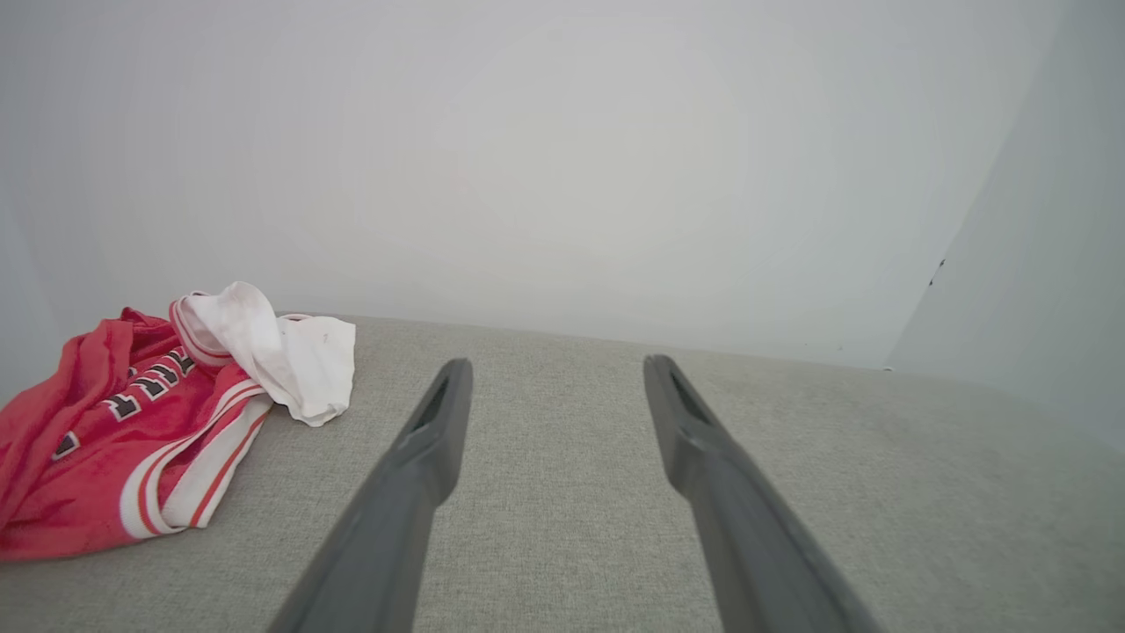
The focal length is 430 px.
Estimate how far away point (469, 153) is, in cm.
51.7
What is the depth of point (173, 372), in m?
0.283
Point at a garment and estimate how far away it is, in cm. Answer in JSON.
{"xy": [291, 350], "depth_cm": 29.9}
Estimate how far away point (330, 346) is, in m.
0.336
